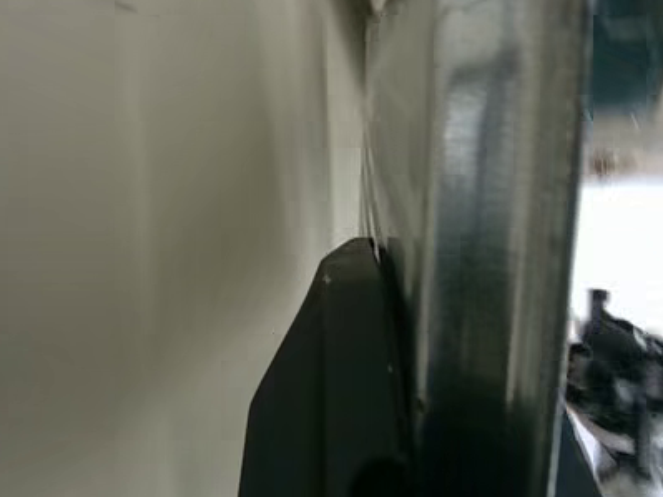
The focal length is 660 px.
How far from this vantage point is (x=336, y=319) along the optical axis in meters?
0.070

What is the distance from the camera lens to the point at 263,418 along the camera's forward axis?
2.58 inches

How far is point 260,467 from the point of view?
2.48 inches

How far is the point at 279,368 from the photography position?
0.069 m

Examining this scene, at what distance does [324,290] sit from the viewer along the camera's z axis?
0.075 meters

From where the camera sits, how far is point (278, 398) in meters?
0.066
